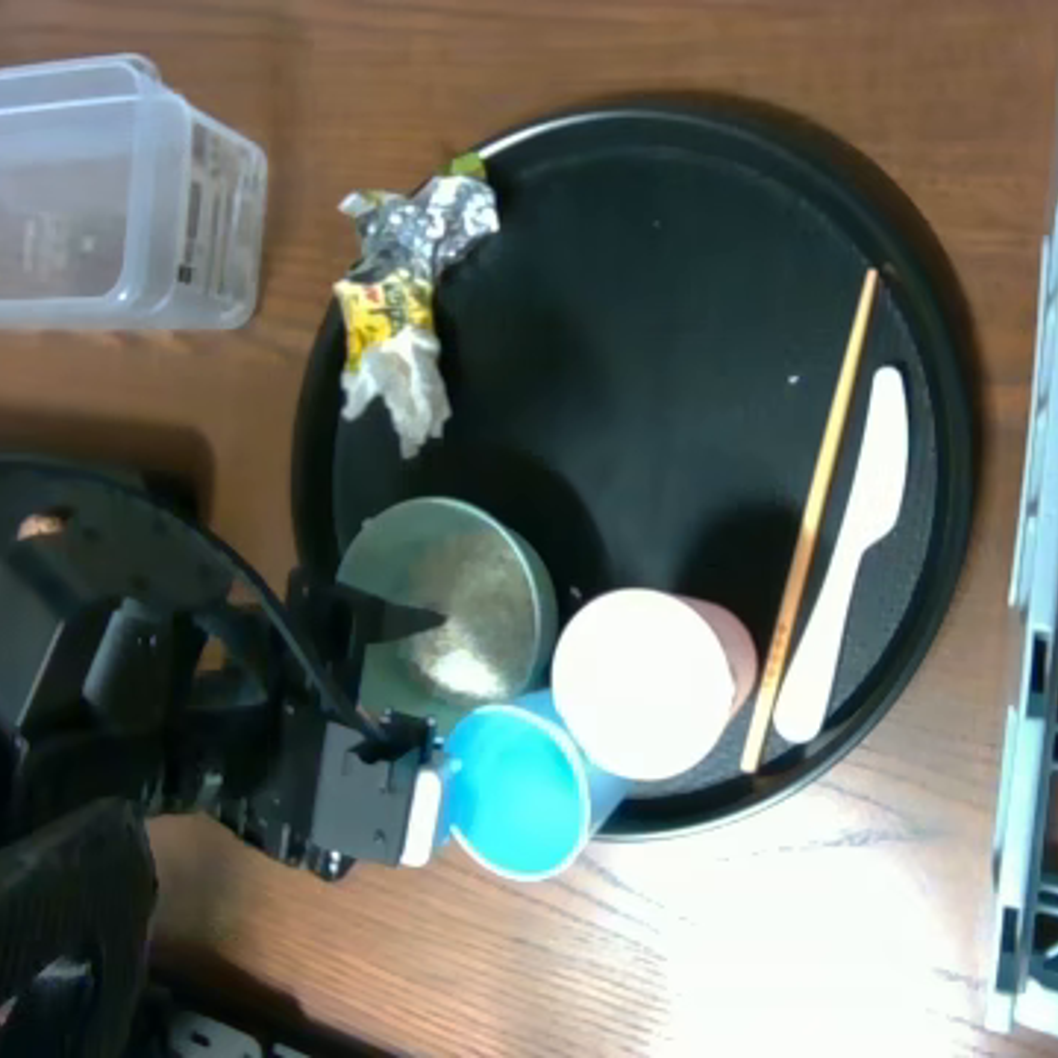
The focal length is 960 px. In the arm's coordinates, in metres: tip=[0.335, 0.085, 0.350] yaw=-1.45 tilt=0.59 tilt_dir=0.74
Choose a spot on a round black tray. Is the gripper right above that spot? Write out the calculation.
Round black tray: at (648, 310)
Going straight down, the gripper lands at: (927, 636)
Offset right in the picture ≈ -0.134 m
Offset up in the picture ≈ 0.158 m
Picture right, in the arm's axes = (cos(yaw), sin(yaw)) = (cos(-1.45), sin(-1.45)) = (0.121, -0.993)
Picture up, in the arm's axes = (-sin(yaw), cos(yaw)) = (0.993, 0.121)
Move = offset right · picture right + offset up · picture up = -0.134 · (0.121, -0.993) + 0.158 · (0.993, 0.121) = (0.141, 0.152) m
Goal = tip + move = (0.335, 0.085) + (0.141, 0.152) = (0.476, 0.237) m
Length of the move = √(0.141² + 0.152²) = 0.207 m
Lined up (within 0.02 m)? 0.207 ≥ 0.02, so no
